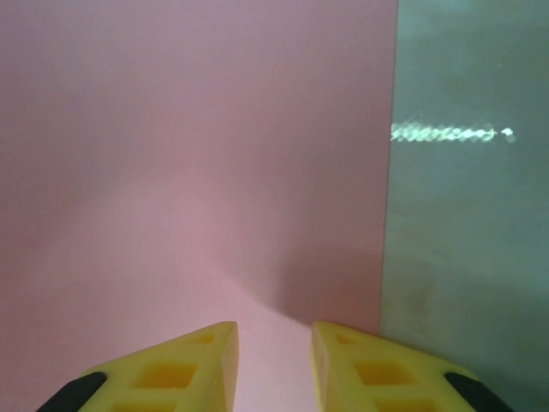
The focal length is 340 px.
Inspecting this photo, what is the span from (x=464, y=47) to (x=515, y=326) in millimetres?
50

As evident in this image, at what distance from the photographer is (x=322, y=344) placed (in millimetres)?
79

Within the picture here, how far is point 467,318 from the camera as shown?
0.216ft

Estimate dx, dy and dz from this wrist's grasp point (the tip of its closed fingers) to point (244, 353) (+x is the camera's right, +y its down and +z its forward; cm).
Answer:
(-1.1, 1.3, 2.0)

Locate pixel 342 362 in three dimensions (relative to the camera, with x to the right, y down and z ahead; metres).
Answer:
(0.014, 0.031, 0.067)

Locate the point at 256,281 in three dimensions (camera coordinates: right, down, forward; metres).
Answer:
(-0.005, 0.022, 0.101)

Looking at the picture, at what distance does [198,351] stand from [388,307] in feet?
0.141

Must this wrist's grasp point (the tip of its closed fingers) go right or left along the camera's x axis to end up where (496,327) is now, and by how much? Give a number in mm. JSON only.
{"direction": "right", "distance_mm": 41}

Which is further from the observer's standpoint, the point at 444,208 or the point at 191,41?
the point at 191,41

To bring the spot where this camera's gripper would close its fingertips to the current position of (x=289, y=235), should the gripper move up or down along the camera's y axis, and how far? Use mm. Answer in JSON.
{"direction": "up", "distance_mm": 28}

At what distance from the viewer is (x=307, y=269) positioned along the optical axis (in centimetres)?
8.8

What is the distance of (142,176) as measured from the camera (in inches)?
4.94

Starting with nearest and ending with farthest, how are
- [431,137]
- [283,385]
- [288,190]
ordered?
[431,137], [288,190], [283,385]

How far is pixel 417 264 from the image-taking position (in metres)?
0.070

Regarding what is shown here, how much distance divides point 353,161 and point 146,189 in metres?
0.084

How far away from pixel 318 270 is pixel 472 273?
0.035m

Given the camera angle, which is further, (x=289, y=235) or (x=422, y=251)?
(x=289, y=235)

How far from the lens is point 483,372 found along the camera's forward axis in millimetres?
66

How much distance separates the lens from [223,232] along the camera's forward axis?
4.12 inches

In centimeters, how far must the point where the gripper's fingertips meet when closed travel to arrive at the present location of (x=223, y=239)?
3.3

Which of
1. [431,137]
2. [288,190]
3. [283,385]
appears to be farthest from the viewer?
[283,385]

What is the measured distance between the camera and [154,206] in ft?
0.411

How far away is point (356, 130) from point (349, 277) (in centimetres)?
3.4

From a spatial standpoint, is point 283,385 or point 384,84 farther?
point 283,385

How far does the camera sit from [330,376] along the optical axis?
0.068 m

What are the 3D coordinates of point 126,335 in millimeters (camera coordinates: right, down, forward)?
(-68, 57, 153)

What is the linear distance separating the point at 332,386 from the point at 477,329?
0.100 ft
